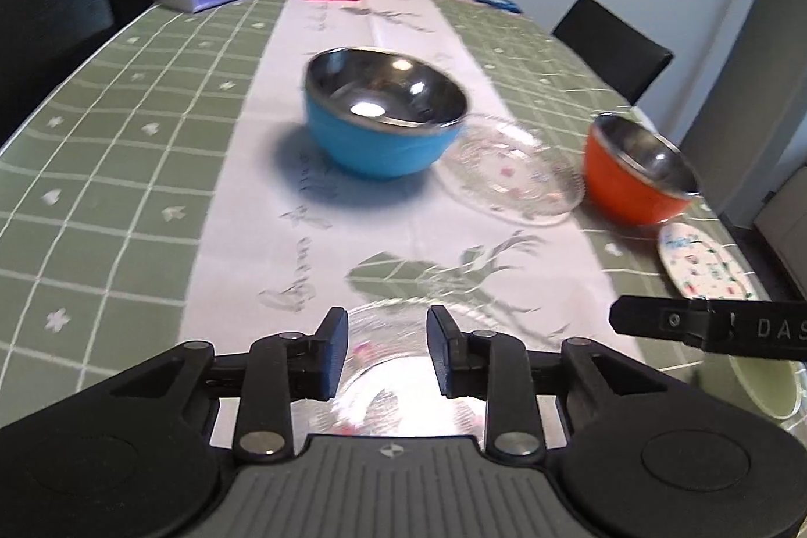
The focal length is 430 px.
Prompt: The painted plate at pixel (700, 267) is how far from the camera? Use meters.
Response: It's 0.354 m away.

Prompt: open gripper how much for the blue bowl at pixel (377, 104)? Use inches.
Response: About 4.2 in.

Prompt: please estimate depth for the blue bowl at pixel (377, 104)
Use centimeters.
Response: Approximately 34.5 cm.

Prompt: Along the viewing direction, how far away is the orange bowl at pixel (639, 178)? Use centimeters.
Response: Around 32.4 cm.

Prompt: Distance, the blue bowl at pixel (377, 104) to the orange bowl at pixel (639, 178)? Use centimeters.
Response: About 23.0 cm.

